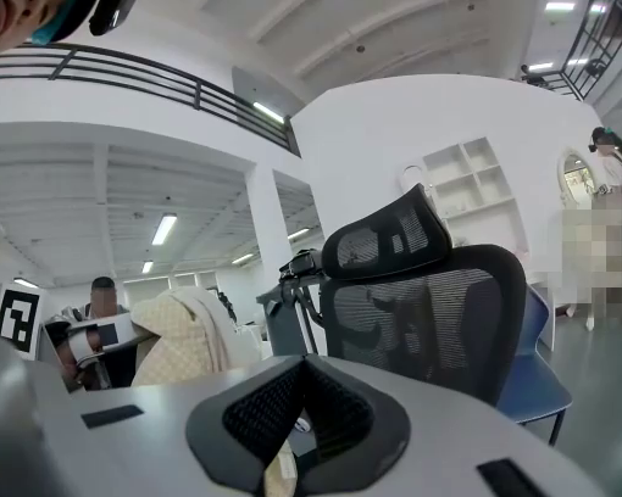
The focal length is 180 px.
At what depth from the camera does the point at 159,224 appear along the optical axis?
2.122m

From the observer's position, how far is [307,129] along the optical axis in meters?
2.625

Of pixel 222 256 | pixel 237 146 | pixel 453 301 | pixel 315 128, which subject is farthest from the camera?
pixel 222 256

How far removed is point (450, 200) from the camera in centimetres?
158.1

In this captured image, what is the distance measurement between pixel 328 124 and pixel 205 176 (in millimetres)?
1816

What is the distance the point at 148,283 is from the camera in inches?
163.52

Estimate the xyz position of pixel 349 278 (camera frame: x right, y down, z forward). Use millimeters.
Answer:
(106, 81, 494)

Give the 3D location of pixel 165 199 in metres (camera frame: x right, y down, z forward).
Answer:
(-2.007, -0.725, 2.136)

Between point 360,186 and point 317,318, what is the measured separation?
174.6cm

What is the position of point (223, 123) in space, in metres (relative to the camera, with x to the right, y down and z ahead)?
(-0.898, -1.330, 1.650)

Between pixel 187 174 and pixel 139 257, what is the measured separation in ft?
10.738

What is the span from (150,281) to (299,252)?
5559 mm

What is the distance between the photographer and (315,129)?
2544 millimetres

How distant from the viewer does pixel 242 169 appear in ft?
6.209

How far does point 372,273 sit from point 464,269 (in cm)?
20.6

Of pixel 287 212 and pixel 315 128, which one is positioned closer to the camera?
pixel 315 128

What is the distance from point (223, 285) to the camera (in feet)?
17.248

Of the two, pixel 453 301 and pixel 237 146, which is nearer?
pixel 453 301

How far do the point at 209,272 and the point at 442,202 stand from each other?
5833 millimetres

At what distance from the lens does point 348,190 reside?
2.256 metres

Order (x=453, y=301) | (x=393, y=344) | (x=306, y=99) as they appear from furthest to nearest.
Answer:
(x=306, y=99) > (x=393, y=344) > (x=453, y=301)

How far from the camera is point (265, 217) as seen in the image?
5.849 ft

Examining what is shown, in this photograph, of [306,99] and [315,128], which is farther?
[306,99]
